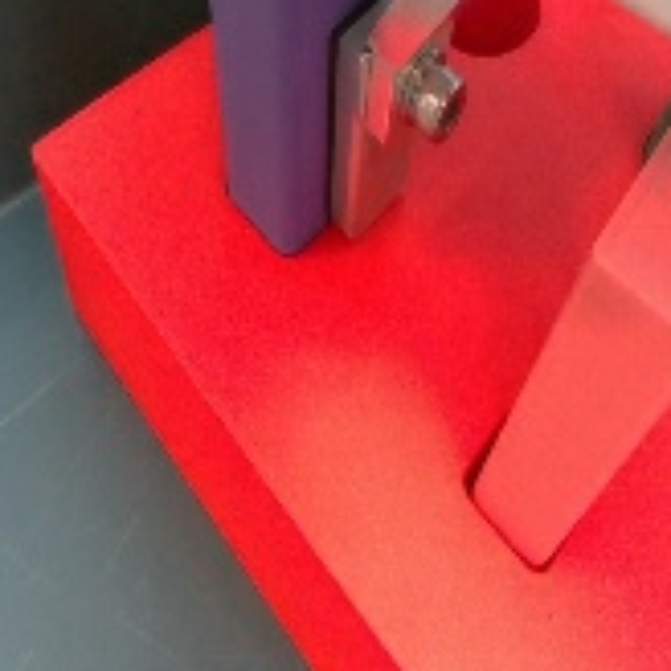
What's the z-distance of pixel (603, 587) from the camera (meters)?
Around 0.114 m.
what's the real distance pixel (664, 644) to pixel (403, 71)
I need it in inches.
Somewhere around 3.3 in.
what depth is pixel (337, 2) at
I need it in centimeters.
11.1 cm.
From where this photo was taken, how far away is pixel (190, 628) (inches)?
I'd estimate 5.9 in.
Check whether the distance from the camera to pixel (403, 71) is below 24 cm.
yes
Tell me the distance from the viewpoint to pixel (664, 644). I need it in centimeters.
11.1 cm from the camera.
